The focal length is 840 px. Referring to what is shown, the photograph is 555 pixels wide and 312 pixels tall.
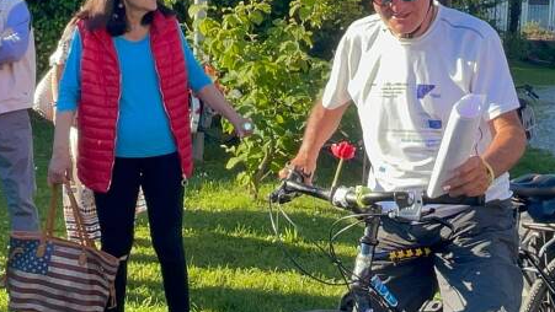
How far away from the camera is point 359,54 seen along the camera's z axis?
288cm

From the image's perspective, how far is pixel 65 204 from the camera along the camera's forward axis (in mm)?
5525

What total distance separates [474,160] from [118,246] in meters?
2.29

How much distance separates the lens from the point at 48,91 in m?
5.30

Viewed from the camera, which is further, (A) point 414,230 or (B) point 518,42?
(B) point 518,42

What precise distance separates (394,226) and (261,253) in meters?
3.32

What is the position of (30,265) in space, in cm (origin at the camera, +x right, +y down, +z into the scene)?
(-110, 49, 402)

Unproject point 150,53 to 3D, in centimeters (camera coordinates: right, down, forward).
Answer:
(-59, -49, 408)

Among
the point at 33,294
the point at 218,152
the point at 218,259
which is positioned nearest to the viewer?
the point at 33,294

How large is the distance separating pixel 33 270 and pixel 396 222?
1943 mm

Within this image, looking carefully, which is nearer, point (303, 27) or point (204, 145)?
point (303, 27)

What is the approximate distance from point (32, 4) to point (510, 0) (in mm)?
22576

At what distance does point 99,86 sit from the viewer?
3.98m

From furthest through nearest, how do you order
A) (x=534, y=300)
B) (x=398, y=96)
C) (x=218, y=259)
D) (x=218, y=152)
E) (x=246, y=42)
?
(x=218, y=152) > (x=246, y=42) > (x=218, y=259) > (x=534, y=300) > (x=398, y=96)

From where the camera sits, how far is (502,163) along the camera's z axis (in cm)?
249

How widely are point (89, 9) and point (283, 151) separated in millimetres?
3641

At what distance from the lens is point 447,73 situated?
261cm

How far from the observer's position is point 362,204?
2.46m

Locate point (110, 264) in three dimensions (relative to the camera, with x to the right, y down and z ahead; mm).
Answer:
(-768, 501, 4093)

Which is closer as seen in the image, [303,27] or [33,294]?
[33,294]

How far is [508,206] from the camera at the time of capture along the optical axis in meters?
2.76

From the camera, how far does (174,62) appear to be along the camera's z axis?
415cm

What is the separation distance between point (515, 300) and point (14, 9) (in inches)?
139
